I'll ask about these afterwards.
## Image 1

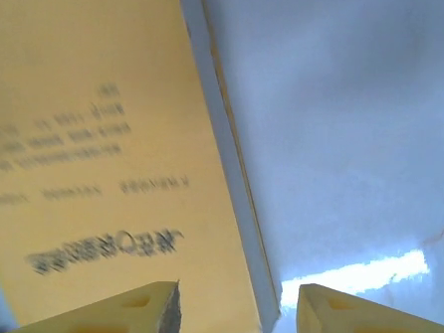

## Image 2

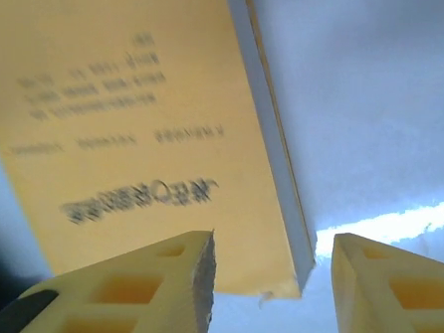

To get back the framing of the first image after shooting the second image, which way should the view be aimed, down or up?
Up.

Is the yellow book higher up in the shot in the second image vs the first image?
Yes.

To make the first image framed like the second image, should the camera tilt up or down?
Down.

